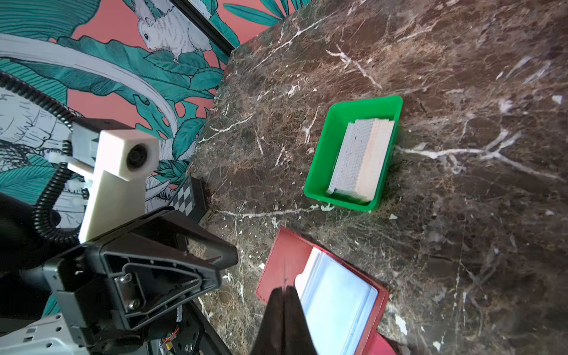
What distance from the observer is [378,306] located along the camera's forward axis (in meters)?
0.205

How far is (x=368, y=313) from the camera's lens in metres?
0.208

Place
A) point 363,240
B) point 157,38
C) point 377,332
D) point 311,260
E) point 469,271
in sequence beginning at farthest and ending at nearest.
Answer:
1. point 157,38
2. point 311,260
3. point 363,240
4. point 377,332
5. point 469,271

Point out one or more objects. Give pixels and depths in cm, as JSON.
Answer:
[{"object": "green tray", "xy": [325, 147], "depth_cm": 28.1}]

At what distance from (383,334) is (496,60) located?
0.964ft

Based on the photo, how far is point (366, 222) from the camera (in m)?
0.246

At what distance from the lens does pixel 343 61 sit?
0.355m

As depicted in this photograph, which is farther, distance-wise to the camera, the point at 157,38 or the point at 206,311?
the point at 157,38

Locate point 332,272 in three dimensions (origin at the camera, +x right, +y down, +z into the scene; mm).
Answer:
(63, 102, 245)

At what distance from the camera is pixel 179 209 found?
0.521m

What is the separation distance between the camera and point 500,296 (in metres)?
0.161

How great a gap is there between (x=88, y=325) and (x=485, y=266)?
0.309m

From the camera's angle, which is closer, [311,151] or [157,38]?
[311,151]

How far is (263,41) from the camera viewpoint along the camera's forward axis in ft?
1.953

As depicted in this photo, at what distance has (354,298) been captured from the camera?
22.1 cm

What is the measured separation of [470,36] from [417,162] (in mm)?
155

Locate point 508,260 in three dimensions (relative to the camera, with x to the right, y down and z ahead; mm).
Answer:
(188, 58, 164)

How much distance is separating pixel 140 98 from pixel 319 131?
576 millimetres
